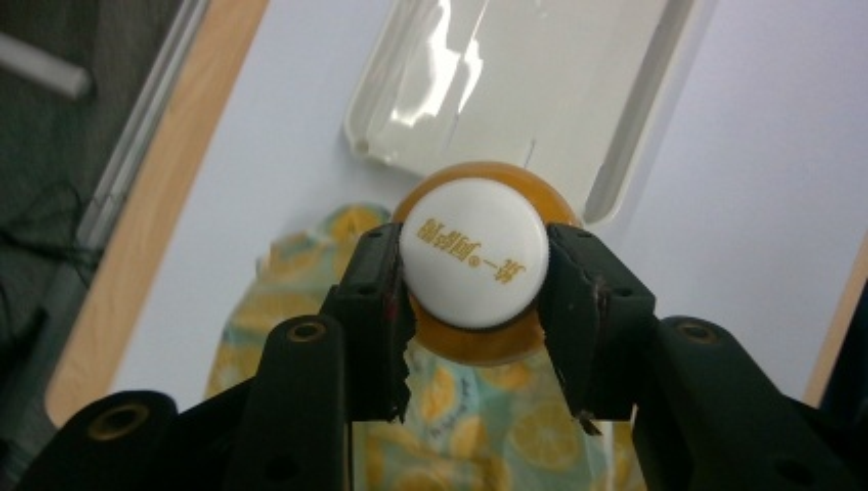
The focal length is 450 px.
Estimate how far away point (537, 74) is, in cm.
34.6
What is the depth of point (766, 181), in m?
0.314
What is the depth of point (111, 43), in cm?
123.8
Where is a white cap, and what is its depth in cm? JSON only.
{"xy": [473, 240], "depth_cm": 9.5}
